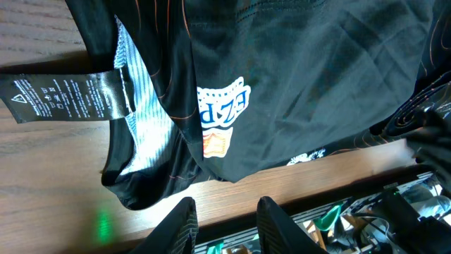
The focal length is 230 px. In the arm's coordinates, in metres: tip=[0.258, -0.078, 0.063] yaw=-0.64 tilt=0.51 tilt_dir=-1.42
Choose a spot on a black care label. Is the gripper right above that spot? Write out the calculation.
Black care label: at (67, 95)
Spot straight below the gripper: (181, 98)
Gap right in the picture ≈ -0.056 m
Gap up in the picture ≈ 0.021 m
Picture right, in the arm's axes = (cos(yaw), sin(yaw)) = (cos(-0.64), sin(-0.64)) = (0.802, -0.597)
Picture up, in the arm's axes = (-sin(yaw), cos(yaw)) = (0.597, 0.802)
Move = gap right × picture right + gap up × picture up = -0.056 × (0.802, -0.597) + 0.021 × (0.597, 0.802) = (-0.032, 0.050) m
New position = tip + move = (0.258, -0.078) + (-0.032, 0.050) = (0.226, -0.028) m
Length of the move = √((-0.032)² + 0.050²) = 0.059 m
Lined up (within 0.02 m)? 0.059 ≥ 0.02, so no
